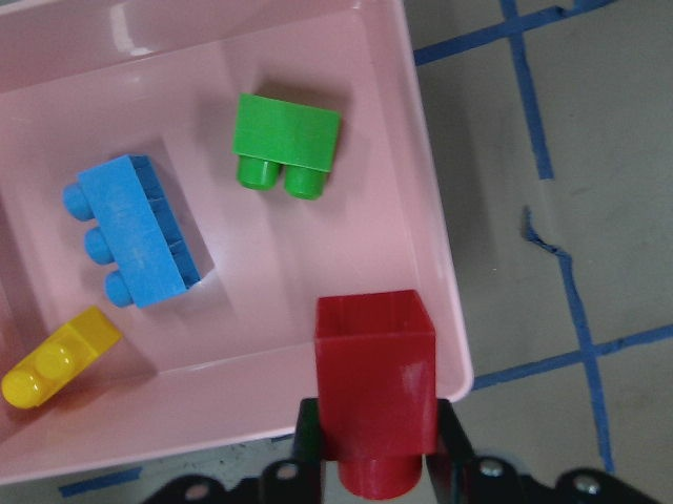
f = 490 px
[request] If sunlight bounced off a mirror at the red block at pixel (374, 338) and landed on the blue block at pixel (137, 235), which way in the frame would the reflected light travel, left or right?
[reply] Left
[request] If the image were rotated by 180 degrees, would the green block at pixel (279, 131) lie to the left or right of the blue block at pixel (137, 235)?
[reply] Left
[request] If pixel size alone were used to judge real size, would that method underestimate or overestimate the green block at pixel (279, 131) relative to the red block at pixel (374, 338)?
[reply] Underestimate
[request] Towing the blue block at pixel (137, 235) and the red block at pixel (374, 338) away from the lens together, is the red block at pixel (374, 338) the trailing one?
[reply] Yes
